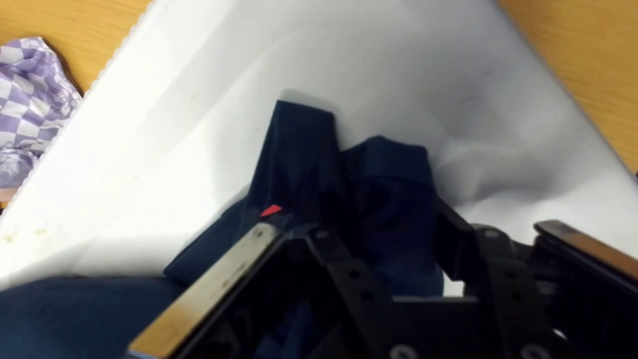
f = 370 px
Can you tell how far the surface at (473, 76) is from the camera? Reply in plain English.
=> It's about 5.6 inches away.
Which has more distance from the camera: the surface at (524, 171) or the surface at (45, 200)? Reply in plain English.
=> The surface at (45, 200) is the farther one.
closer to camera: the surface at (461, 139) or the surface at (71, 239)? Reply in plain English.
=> The surface at (461, 139) is in front.
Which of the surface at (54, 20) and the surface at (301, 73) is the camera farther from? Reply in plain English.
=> The surface at (54, 20) sits farther back.
